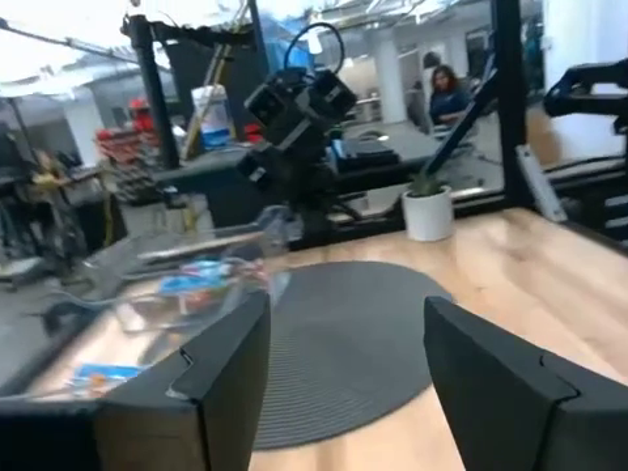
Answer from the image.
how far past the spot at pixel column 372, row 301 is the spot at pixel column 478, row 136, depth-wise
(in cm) 26.6
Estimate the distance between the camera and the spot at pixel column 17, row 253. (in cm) 334.1
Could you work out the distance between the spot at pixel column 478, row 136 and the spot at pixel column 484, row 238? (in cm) 21.4
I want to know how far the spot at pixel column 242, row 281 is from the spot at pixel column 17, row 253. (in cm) 364.7
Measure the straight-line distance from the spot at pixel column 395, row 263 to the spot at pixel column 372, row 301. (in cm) 11.9
